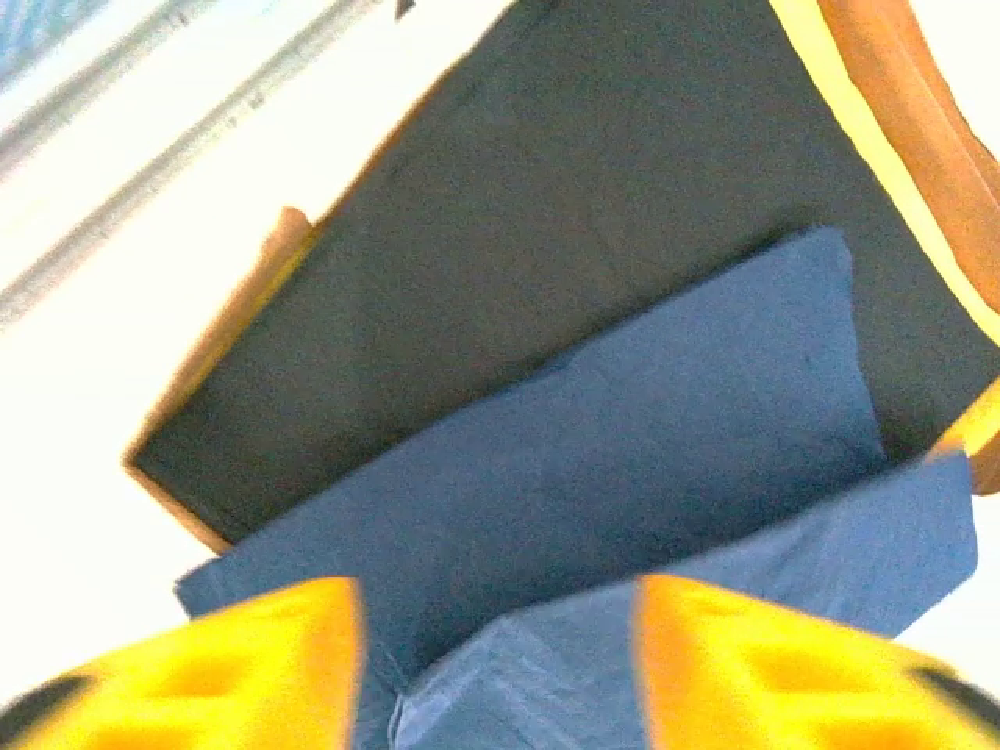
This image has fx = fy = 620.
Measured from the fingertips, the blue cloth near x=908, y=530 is 16 cm away.
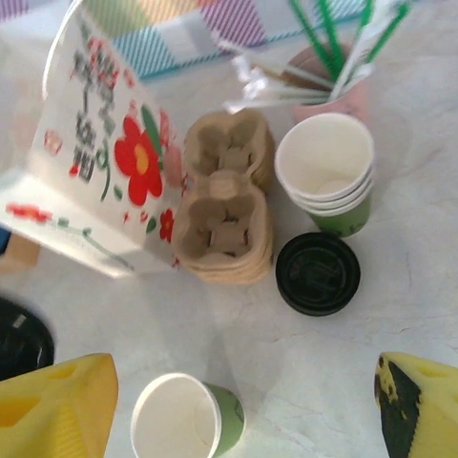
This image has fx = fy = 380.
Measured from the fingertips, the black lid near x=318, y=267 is 34 cm away.
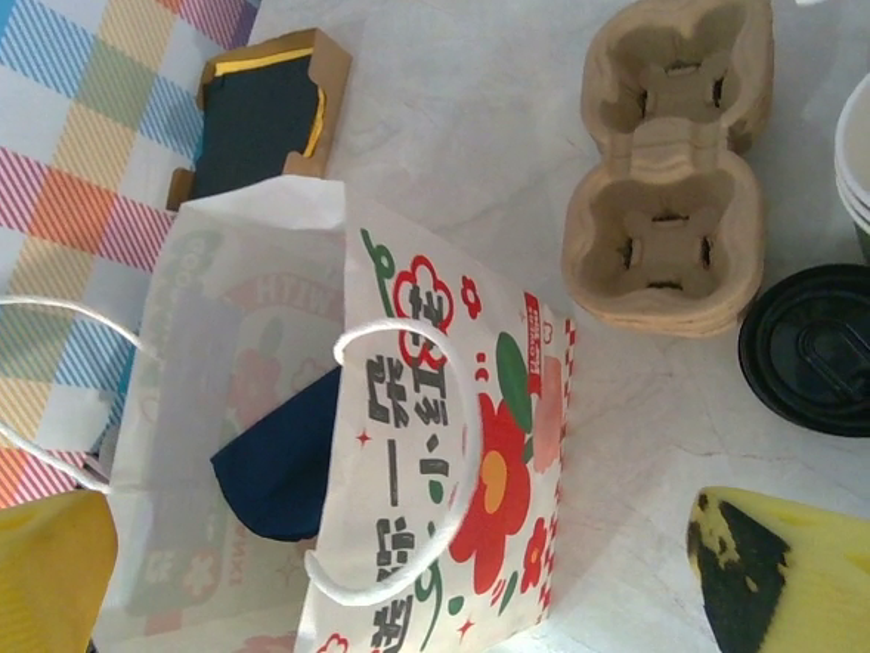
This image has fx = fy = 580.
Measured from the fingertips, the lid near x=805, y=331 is 32 cm away.
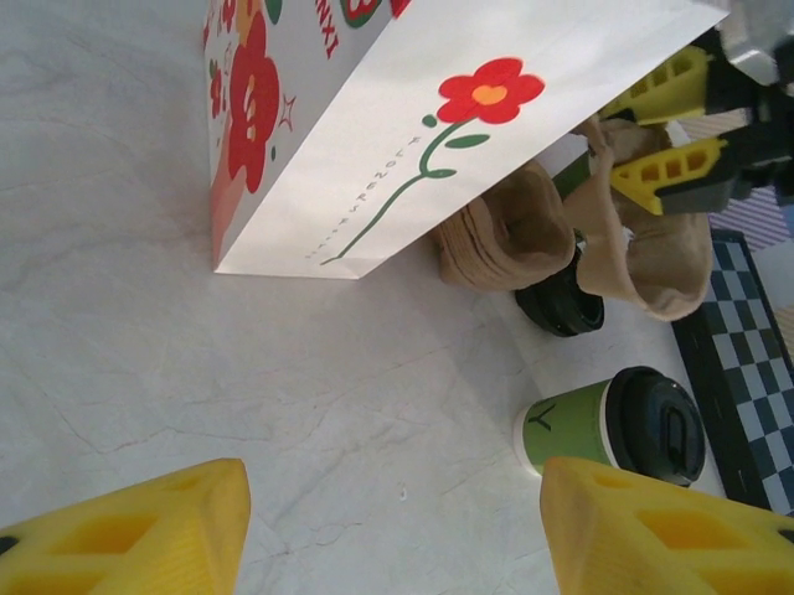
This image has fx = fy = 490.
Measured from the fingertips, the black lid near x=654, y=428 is 28 cm away.
